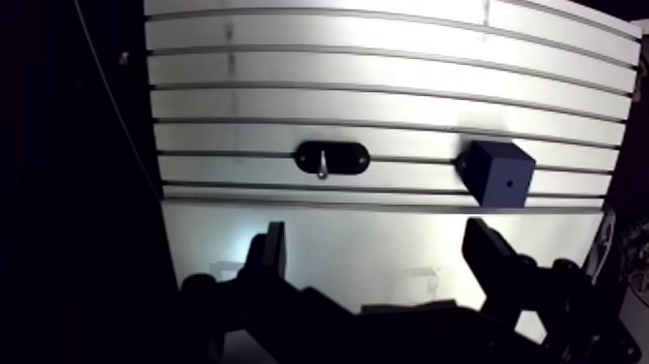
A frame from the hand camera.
the black oval holder located at (332, 158) measured length	4.2 inches
the black oval holder located at (332, 158) span across	1.7 inches
depth to the black oval holder located at (332, 158)	20.0 inches
